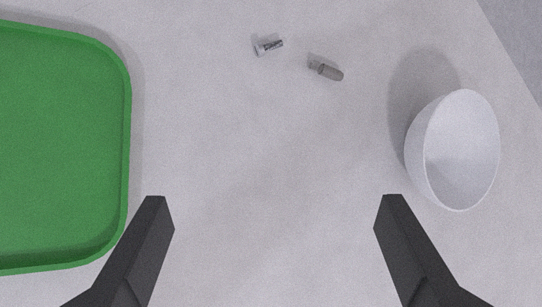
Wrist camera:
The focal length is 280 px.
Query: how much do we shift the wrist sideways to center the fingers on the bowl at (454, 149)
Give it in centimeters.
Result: 29.1 cm right.
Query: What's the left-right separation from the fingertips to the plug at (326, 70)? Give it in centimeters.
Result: 6.5 cm right.
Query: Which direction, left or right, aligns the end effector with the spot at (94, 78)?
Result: Left.
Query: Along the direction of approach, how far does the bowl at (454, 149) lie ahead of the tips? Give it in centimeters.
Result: 28.3 cm.
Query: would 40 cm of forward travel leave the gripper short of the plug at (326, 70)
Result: No.
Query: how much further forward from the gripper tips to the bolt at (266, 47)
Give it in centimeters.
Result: 23.3 cm.
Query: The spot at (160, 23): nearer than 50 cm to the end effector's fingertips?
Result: Yes.
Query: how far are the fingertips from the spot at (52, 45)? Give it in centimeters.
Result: 24.8 cm.
